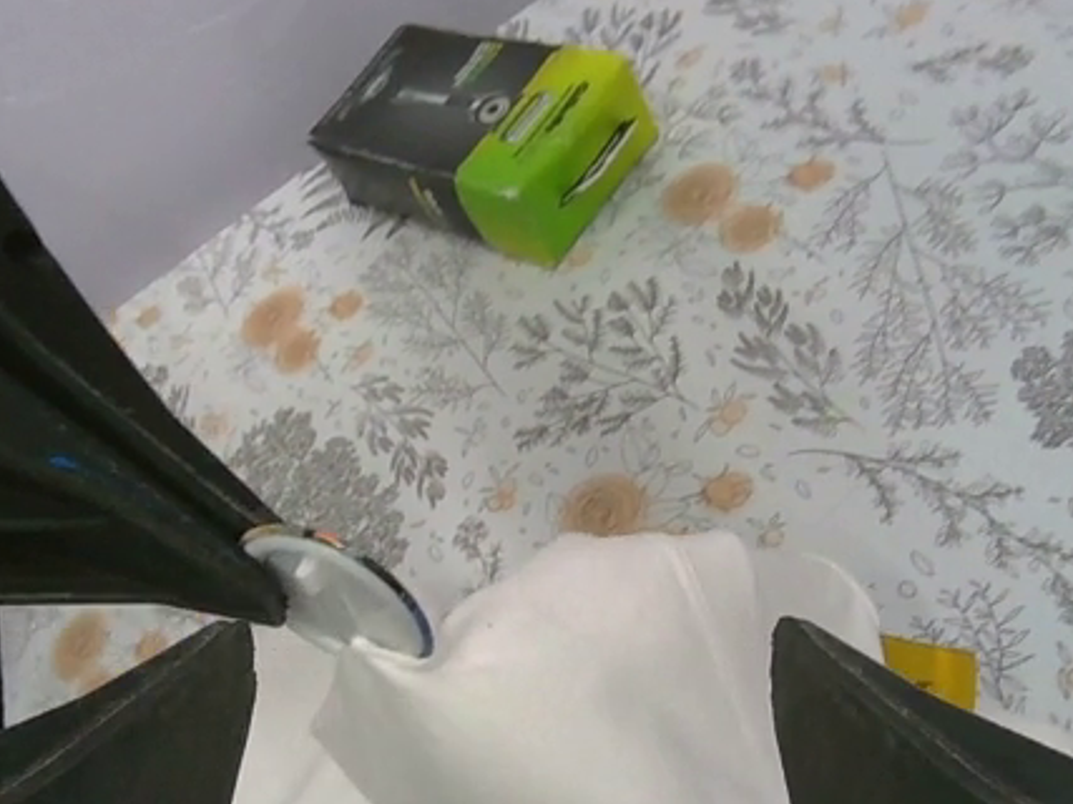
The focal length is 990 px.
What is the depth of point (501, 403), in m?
0.483
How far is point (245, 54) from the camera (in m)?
0.656
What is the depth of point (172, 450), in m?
0.188
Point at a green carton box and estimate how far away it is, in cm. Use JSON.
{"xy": [498, 141], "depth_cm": 49.7}
